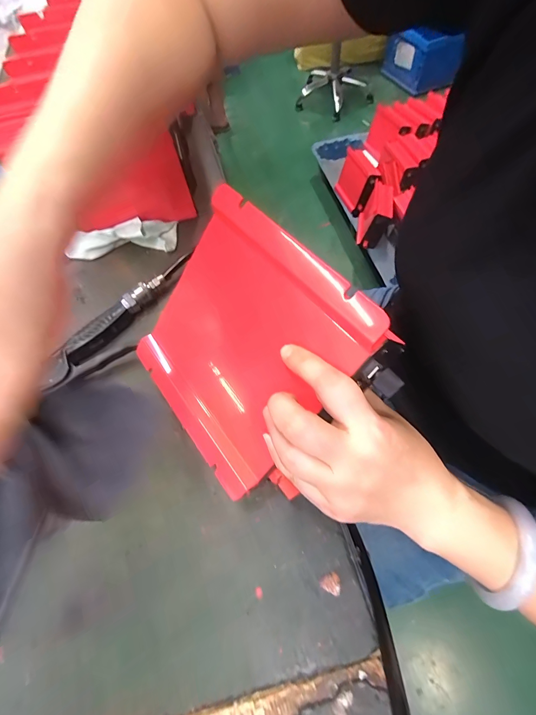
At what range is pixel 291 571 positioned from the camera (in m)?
0.25

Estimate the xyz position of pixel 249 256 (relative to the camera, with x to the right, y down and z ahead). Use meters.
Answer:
(-0.014, -0.076, 0.249)

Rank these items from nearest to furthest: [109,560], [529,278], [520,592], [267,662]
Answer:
[529,278], [520,592], [267,662], [109,560]

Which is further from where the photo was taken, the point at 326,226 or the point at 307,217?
the point at 307,217

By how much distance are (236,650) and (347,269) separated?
1.27m

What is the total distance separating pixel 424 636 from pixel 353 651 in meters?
0.83

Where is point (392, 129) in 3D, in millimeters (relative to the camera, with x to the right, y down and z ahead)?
(518, -944, 1370)

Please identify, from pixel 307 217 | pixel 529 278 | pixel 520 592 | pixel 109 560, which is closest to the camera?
pixel 529 278

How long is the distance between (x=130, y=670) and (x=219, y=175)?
645 mm

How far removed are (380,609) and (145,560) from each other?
17.6 cm

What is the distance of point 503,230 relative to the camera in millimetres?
180

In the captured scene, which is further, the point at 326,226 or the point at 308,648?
the point at 326,226

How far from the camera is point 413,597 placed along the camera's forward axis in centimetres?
39.5

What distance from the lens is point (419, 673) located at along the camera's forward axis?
734 millimetres

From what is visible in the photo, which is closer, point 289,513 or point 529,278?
point 529,278

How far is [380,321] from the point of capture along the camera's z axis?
18.0 cm

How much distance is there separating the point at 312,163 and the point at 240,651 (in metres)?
1.70

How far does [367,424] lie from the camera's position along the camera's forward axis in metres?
0.19

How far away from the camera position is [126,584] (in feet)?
0.83

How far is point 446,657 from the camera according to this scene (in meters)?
0.77

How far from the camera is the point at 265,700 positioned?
21.8 centimetres

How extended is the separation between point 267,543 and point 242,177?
1.93 meters

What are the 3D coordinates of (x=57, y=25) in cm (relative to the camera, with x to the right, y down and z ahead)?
(-26.3, -41.5, 41.3)
